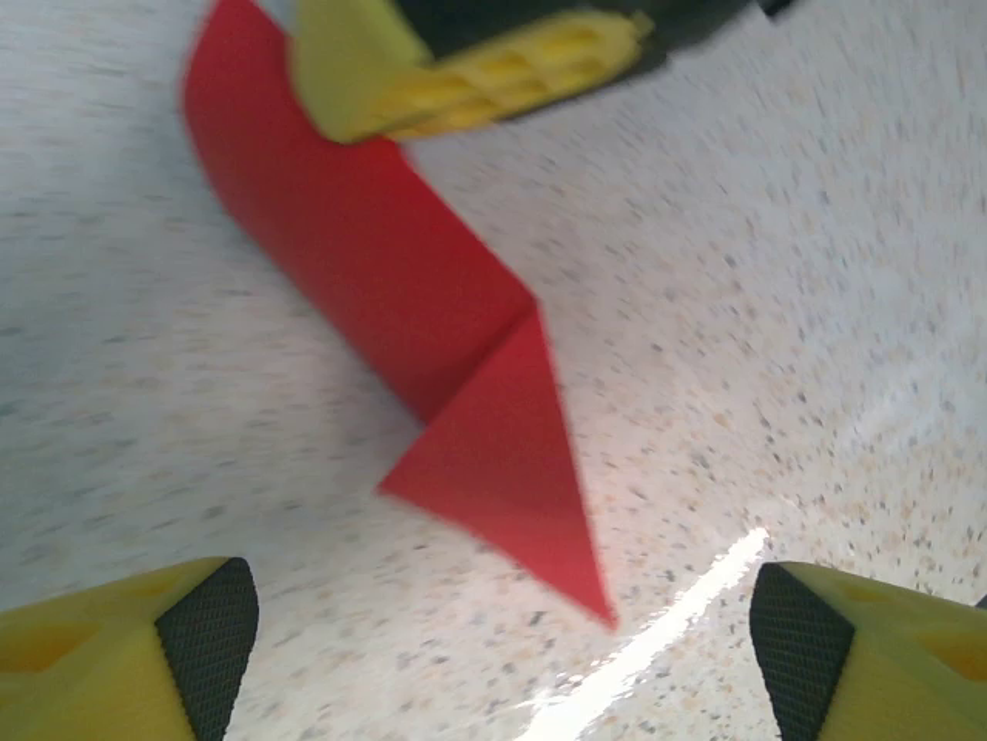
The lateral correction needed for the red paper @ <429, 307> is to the left.
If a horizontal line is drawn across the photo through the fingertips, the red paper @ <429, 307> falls above it.
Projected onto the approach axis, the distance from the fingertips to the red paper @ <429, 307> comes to 5.5 cm.
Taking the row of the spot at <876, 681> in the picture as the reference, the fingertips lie above it.
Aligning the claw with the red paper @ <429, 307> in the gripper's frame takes 1.6 cm left and 2.5 cm up.
